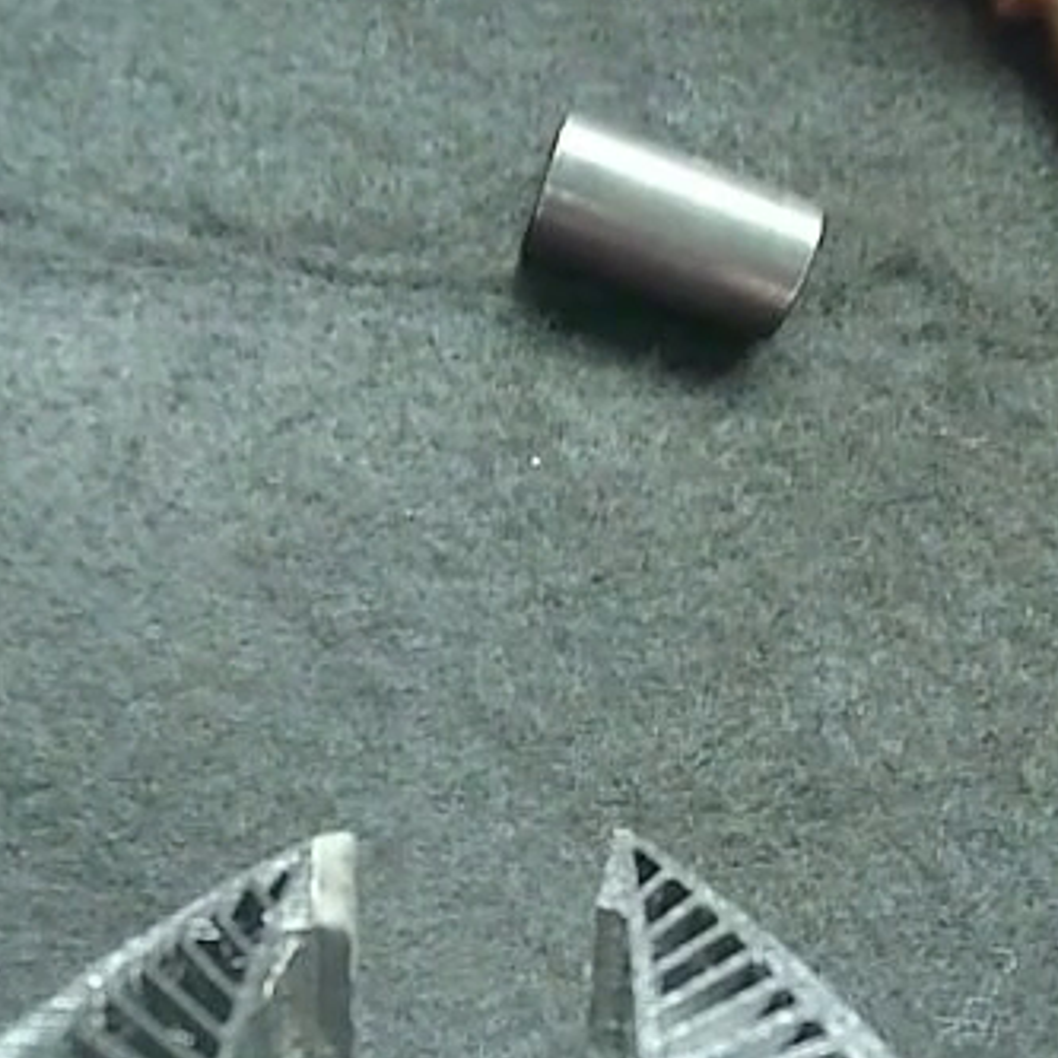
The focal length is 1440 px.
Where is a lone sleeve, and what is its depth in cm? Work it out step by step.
Pixel: (678, 220)
Opposite edges: (541, 186), (804, 281)
Apparent size = sqrt((804 - 541)^2 + (281 - 186)^2) = 280 px
True size: about 3.3 cm
Depth = focal length * true size / apparent size = 1440 * 3.3 / 280 = 17.0 cm
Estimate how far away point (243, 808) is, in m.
0.154
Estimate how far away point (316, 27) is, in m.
0.183
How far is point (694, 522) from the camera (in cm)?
17.3
